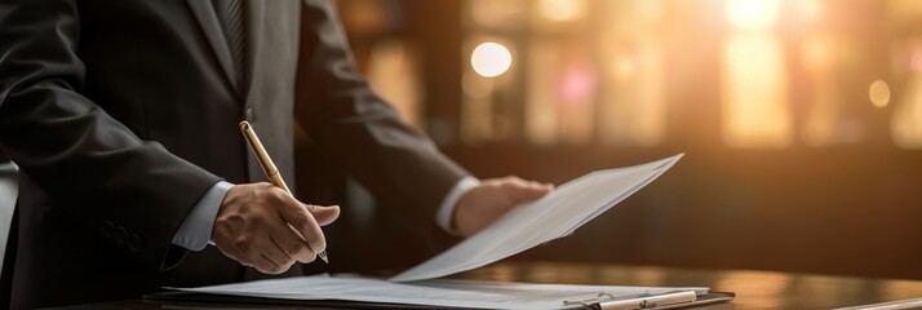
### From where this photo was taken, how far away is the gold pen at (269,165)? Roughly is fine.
1.6m

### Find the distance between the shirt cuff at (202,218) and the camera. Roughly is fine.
1.6m

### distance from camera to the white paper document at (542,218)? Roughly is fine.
1.7m

